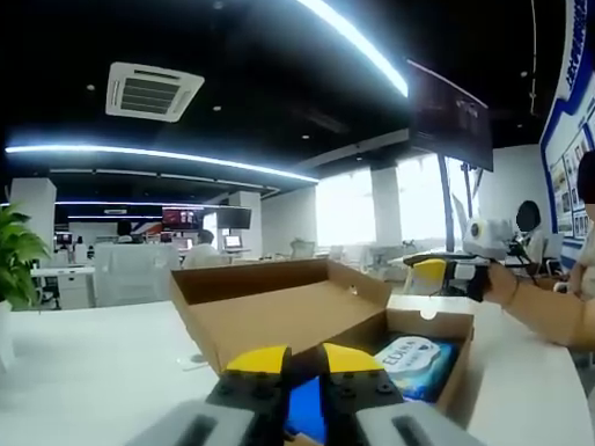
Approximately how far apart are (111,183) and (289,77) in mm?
4506

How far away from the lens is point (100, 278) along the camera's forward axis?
78.6 centimetres

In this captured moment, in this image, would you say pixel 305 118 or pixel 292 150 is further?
pixel 292 150

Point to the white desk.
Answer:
(86, 387)

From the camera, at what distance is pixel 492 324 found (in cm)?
38.6

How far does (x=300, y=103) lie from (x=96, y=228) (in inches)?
202.89

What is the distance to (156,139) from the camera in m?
3.06

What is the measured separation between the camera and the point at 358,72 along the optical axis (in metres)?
2.29

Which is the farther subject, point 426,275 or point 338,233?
point 338,233

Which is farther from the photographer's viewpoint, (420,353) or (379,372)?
(420,353)

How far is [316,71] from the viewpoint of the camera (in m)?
2.27

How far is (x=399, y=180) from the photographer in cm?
426.7

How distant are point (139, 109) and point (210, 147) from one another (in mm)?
1706

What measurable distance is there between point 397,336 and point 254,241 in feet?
17.10

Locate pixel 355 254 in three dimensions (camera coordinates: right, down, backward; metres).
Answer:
(0.980, 0.517, -3.969)

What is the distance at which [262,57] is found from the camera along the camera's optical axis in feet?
6.46

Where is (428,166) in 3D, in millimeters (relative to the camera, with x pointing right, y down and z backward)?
(2349, -1056, -3840)

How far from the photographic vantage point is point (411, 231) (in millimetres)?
4022
